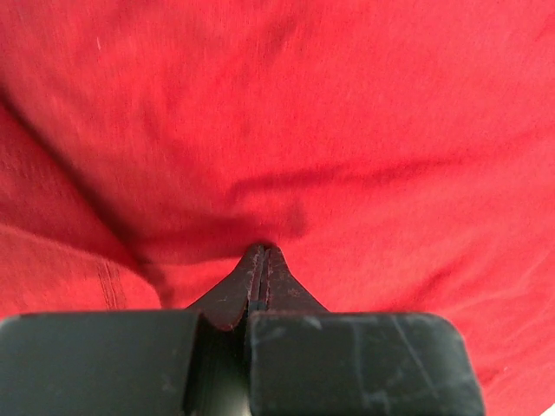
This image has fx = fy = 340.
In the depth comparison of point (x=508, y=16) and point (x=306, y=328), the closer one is point (x=306, y=328).
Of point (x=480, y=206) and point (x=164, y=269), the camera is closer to point (x=164, y=269).
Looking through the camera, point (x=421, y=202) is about 16.7 centimetres away.
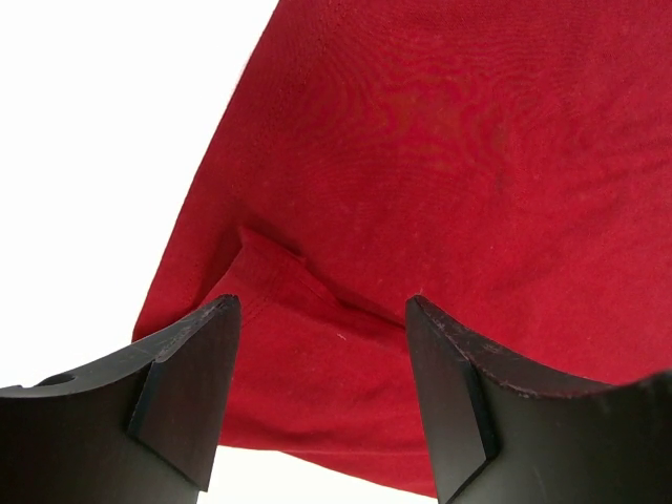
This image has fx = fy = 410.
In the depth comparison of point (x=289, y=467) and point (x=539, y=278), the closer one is point (x=539, y=278).
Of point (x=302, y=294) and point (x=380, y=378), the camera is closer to point (x=302, y=294).
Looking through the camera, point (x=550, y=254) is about 22.9 centimetres away.
